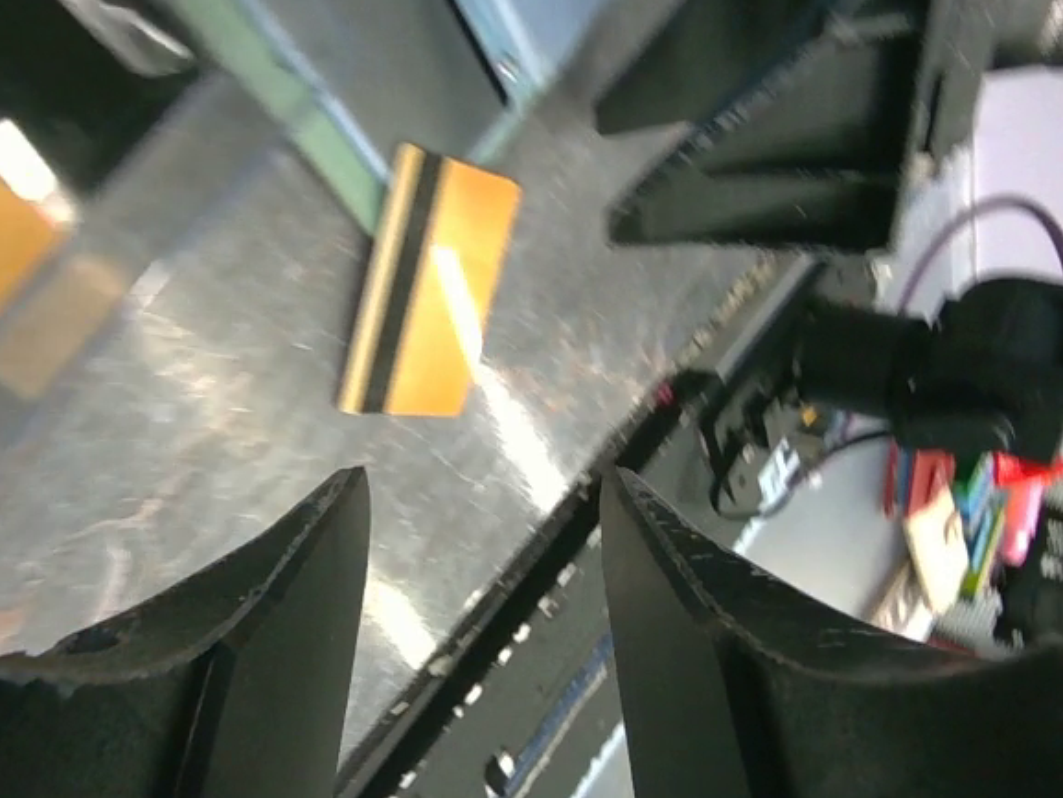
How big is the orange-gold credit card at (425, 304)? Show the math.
Physical size ≈ 8.5 cm
Endpoints: (398, 414), (461, 163)
Size in pixels = sqrt((461 - 398)^2 + (414 - 163)^2) = 259 px
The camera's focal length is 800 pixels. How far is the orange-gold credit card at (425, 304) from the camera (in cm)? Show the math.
Depth = focal length * physical size / size in pixels = 800 * 8.5 / 259 = 26.3 cm
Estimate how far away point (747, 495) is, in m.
0.458
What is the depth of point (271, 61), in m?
0.213
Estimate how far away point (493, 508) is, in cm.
31.8
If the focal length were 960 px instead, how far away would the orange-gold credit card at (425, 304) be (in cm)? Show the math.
Depth = focal length * physical size / size in pixels = 960 * 8.5 / 259 = 31.5 cm
